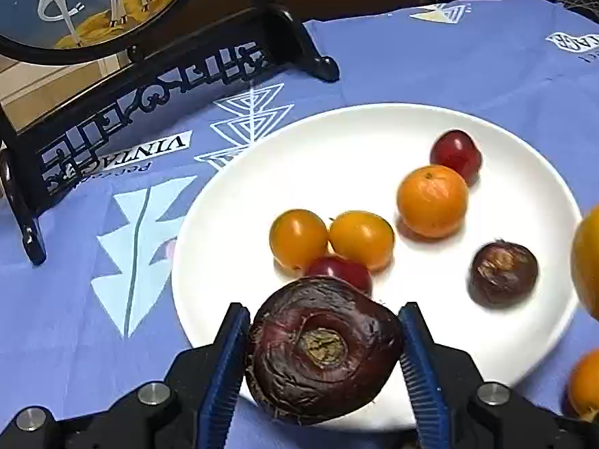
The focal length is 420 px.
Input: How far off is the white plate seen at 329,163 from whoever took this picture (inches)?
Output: About 13.2in.
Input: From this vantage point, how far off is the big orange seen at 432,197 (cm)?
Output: About 24.4cm.
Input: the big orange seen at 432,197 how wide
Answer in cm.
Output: About 4.4cm.
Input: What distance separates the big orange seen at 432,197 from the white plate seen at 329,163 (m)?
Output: About 0.112m.
